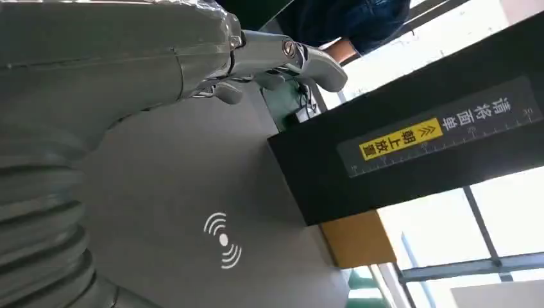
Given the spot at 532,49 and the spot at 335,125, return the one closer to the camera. the spot at 532,49
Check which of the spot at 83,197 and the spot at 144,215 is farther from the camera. the spot at 144,215
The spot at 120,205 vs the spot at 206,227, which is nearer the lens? the spot at 120,205
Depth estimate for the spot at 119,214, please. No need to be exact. roughly 0.18 meters
